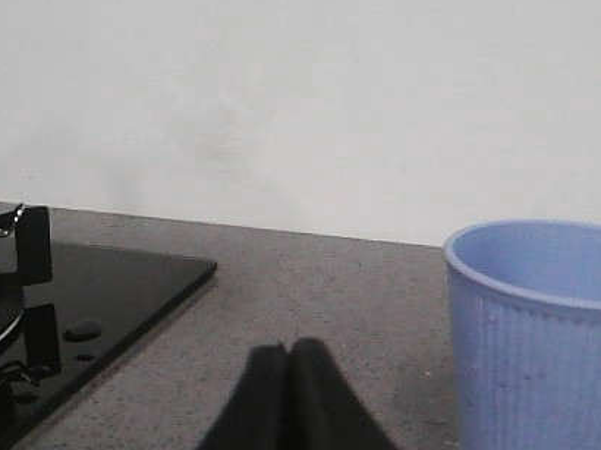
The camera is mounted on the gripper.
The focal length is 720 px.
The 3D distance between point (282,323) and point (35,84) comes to 35.9 centimeters.
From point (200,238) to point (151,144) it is 10.3 centimeters.
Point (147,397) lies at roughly 35.9 centimeters from the camera.
